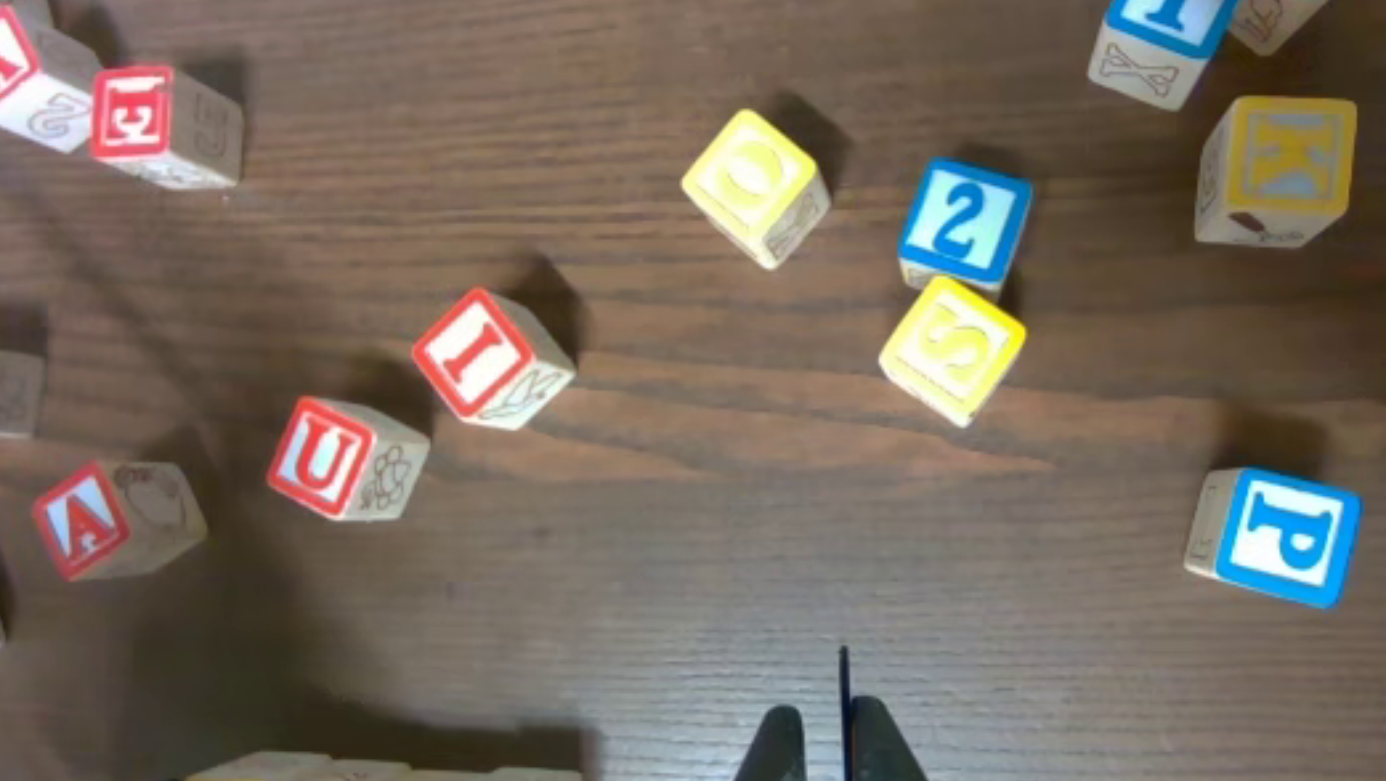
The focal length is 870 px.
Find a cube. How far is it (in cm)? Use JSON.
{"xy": [1275, 527], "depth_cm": 21.6}
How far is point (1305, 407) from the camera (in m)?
0.245
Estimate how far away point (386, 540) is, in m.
0.290
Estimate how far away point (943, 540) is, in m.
0.259
